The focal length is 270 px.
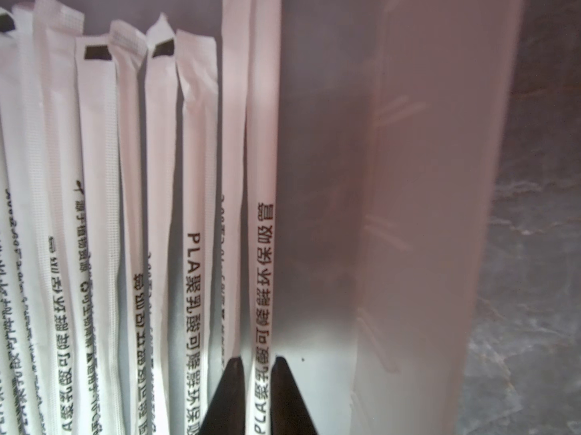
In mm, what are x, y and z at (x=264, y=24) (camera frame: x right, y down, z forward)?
(-9, -59, 89)

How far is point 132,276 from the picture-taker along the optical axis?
0.316ft

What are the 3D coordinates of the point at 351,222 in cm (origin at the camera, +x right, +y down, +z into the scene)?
(2.3, 0.2, 11.1)

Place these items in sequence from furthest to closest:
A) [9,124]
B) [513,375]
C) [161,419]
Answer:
[513,375]
[161,419]
[9,124]

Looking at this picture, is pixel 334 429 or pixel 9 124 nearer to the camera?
pixel 9 124

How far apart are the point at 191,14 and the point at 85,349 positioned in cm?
12.5

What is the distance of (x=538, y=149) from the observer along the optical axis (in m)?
0.12

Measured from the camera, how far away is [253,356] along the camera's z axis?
0.331 ft

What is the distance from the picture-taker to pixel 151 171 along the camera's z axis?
92mm

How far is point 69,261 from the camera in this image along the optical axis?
0.298ft

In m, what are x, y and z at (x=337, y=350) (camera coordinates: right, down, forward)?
(0.019, 0.053, 0.118)

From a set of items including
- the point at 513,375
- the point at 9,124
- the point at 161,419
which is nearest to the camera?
the point at 9,124

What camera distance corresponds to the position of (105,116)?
0.286 feet

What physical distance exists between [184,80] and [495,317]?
0.490ft

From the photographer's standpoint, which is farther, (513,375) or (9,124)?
(513,375)

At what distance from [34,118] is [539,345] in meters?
0.21

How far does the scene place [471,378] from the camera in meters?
0.13

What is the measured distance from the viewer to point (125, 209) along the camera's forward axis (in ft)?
0.31

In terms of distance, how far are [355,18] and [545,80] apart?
2.85 inches

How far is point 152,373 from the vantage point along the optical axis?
0.343 feet

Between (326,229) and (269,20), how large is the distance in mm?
71

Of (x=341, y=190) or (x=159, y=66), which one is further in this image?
(x=341, y=190)

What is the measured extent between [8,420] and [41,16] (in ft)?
0.49
